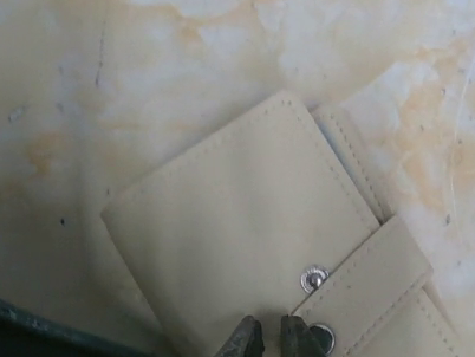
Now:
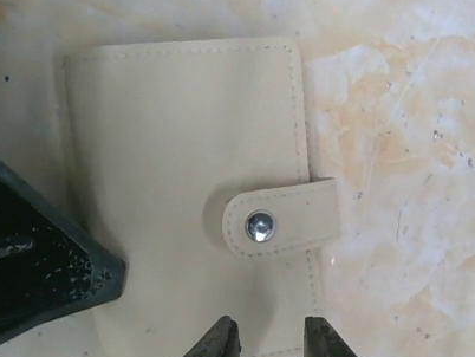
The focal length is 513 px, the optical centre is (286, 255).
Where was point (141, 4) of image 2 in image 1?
[163, 109]
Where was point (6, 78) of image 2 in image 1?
[62, 222]
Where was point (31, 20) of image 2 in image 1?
[70, 162]
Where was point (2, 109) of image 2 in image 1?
[67, 251]
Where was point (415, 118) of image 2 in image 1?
out of view
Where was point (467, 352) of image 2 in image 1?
out of view
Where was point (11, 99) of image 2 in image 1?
[71, 240]
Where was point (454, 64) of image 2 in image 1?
out of view
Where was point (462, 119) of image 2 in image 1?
out of view
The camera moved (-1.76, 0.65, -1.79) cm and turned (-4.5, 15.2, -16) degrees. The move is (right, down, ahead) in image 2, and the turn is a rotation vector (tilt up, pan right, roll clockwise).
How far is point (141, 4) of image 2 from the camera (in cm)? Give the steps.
Same point in image 1: (163, 109)
Lens distortion: small
With the camera's turn undone = (163, 109) rotated by (4.5, -15.2, 16) degrees = (61, -5)
Disparity in x = 61 - 141 = -80 px
Pixels from centre = 61 - 286 = -225 px
Depth = (focal length * move right - pixels from centre * move ahead) / disparity = (513 * (-1.76) - (-225) * (-1.79)) / (-80) = (-902.88 - 402.75) / (-80) = -1305.63 / (-80) = 16.3 cm
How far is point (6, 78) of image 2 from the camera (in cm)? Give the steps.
Same point in image 1: (62, 222)
Lens distortion: small
With the camera's turn undone = (62, 222) rotated by (4.5, -15.2, 16) degrees = (-100, 79)
Disparity in x = -100 - 6 = -106 px
Pixels from centre = -100 - 286 = -386 px
Depth = (focal length * move right - pixels from centre * move ahead) / disparity = (513 * (-1.76) - (-386) * (-1.79)) / (-106) = (-902.88 - 690.94) / (-106) = -1593.82 / (-106) = 15.0 cm
